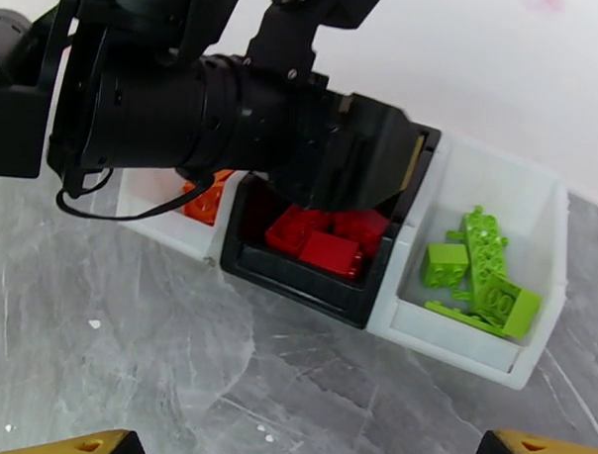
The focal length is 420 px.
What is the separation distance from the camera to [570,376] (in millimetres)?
260

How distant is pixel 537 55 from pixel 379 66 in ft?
0.652

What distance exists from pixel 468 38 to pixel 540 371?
348 mm

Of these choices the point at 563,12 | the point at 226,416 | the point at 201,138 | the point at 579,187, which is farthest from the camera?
the point at 579,187

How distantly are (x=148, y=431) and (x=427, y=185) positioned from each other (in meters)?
0.270

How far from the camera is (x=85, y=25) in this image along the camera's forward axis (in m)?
0.120

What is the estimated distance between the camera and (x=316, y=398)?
10.61 inches

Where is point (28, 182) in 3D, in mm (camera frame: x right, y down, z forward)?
(-359, -65, 458)

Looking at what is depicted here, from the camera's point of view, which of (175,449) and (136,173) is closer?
(175,449)

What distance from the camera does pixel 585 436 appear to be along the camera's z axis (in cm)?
22.3

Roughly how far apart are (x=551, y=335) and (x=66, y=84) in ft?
1.197

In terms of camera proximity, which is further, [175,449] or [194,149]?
[175,449]

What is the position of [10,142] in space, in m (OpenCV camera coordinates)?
(-0.100, -0.031, 0.114)

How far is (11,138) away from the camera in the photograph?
0.113 metres

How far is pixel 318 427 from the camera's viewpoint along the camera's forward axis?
25.4 centimetres

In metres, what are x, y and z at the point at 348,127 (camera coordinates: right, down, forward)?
(0.025, -0.051, 0.206)

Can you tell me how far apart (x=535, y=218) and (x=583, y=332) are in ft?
0.380

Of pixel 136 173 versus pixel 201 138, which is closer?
pixel 201 138

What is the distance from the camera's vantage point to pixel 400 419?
25.4 cm

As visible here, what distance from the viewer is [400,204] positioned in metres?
0.281

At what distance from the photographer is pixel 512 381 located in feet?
0.774

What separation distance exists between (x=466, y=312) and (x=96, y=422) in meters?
0.299

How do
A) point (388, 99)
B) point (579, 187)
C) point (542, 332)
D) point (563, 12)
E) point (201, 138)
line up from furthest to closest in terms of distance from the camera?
point (388, 99), point (579, 187), point (563, 12), point (542, 332), point (201, 138)
